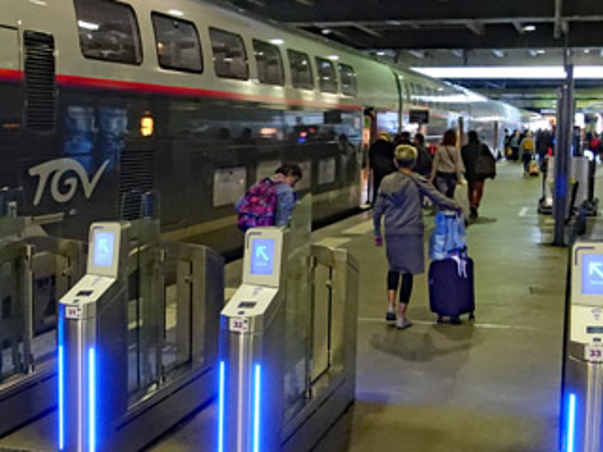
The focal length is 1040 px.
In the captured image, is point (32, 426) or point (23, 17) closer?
point (32, 426)

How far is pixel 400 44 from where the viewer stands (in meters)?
28.1

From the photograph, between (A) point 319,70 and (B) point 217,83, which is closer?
(B) point 217,83

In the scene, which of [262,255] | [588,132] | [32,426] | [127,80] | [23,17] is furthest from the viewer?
[588,132]

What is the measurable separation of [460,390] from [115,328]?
2567 mm

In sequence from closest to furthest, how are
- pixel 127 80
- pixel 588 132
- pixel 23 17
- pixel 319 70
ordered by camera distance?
pixel 23 17
pixel 127 80
pixel 319 70
pixel 588 132

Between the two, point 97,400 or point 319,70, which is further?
point 319,70

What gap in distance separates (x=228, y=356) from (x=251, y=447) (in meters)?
0.42

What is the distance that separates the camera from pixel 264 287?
15.4 feet

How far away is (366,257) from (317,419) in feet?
23.3

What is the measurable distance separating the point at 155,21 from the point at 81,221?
229cm

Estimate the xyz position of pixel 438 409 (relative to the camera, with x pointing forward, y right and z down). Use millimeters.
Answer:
(6302, 798, 1086)

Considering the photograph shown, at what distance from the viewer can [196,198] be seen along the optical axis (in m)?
10.9

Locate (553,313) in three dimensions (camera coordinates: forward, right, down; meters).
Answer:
(9.42, 2.17, 0.76)

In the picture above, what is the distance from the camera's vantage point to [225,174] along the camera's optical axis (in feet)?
38.4

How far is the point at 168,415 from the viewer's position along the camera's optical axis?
19.3ft

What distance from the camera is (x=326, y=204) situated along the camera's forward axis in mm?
16112

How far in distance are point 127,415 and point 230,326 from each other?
1273mm

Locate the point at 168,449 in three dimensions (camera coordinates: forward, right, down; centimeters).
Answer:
(557, -71, 120)

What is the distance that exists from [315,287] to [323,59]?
9.75m

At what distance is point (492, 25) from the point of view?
90.6ft

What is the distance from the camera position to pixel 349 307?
6238mm

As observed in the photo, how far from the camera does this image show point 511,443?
5.74 meters
